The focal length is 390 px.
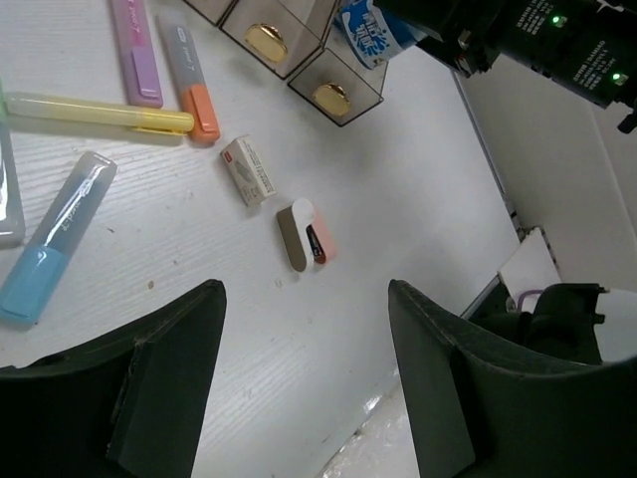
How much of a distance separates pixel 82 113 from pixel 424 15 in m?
0.26

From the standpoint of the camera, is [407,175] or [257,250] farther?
[407,175]

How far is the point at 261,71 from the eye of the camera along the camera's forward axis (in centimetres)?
38.4

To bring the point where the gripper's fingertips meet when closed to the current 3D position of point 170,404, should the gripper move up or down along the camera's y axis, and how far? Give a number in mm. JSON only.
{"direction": "down", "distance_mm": 24}

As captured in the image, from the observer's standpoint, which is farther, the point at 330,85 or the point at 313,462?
the point at 330,85

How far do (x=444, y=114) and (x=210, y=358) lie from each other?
55.8 centimetres

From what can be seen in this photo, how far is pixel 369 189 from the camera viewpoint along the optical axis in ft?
1.46

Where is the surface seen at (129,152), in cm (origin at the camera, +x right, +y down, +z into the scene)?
(-14.3, -6.9, 28.9)

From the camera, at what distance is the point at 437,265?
19.52 inches

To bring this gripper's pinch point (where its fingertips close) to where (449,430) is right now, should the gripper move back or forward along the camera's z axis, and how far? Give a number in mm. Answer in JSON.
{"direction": "back", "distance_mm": 70}

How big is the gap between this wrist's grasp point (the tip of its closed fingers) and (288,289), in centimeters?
20.5

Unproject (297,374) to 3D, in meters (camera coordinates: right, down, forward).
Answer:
(-0.021, 0.114, 0.340)

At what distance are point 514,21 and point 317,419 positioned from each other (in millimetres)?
360

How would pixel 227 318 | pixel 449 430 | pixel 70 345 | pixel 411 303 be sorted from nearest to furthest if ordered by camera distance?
pixel 449 430 < pixel 411 303 < pixel 70 345 < pixel 227 318

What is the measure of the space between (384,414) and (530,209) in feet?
1.69

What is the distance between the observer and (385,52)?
36.5 cm

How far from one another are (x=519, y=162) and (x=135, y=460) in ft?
2.47

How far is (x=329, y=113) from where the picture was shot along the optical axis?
1.390 ft

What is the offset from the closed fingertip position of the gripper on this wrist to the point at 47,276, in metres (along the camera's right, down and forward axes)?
(-0.160, 0.003, 0.083)

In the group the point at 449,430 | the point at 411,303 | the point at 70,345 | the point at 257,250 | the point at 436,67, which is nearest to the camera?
the point at 449,430

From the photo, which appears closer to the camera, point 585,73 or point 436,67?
point 585,73

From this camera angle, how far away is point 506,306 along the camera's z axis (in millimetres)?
571

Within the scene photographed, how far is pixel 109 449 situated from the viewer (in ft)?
0.23

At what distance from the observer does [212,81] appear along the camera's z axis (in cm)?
34.6

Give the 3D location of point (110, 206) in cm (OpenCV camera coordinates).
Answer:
(-14.9, -2.7, 27.4)

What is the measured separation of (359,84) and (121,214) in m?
0.25

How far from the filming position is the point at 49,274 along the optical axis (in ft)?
0.77
